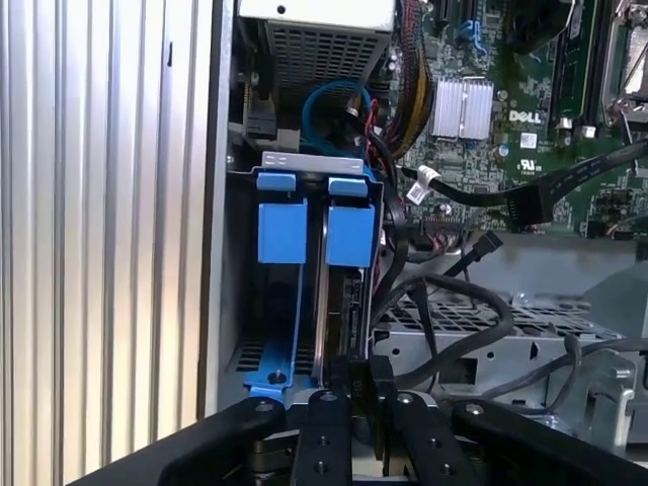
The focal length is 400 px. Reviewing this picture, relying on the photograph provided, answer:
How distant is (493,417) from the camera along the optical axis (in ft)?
0.355

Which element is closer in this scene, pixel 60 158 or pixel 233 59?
pixel 233 59

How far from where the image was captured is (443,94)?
0.300 meters

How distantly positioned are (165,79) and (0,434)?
1.052ft

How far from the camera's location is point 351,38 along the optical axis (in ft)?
0.550

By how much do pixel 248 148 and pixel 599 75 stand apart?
11.29 inches

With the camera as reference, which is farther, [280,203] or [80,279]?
[80,279]

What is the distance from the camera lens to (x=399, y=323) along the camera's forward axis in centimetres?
25.8

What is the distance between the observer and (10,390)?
325 millimetres

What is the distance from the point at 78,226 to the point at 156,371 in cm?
13.3

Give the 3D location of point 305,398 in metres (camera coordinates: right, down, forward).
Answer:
(-0.006, 0.046, 0.123)

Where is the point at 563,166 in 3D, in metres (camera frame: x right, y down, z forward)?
(0.192, -0.065, 0.319)

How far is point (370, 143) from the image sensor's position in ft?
0.750

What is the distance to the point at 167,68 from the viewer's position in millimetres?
312

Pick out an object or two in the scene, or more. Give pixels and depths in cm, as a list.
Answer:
- disk (346, 265): 17.9 cm

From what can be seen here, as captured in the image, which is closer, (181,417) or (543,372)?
(543,372)

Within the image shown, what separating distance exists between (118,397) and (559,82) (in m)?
0.434

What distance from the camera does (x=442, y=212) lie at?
31.6cm
